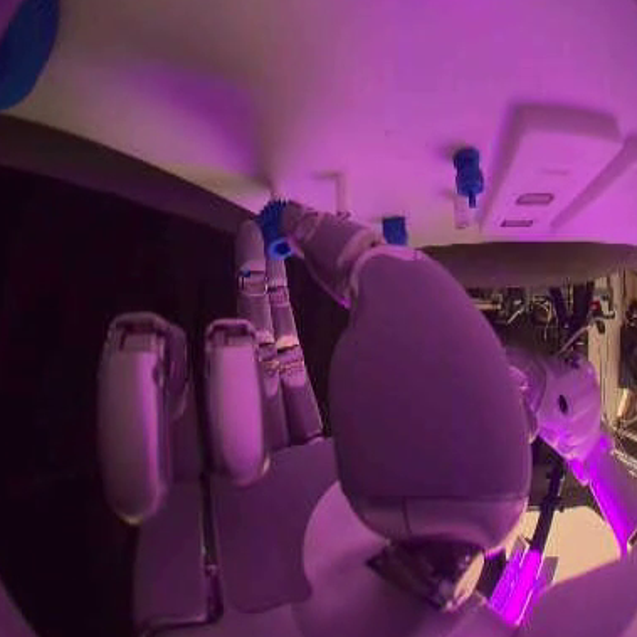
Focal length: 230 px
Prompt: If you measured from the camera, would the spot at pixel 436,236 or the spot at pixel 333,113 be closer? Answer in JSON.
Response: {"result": "spot at pixel 333,113"}

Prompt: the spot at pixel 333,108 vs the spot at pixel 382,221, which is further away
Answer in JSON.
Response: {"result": "spot at pixel 382,221"}

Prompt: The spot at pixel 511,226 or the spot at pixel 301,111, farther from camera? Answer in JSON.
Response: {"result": "spot at pixel 511,226"}

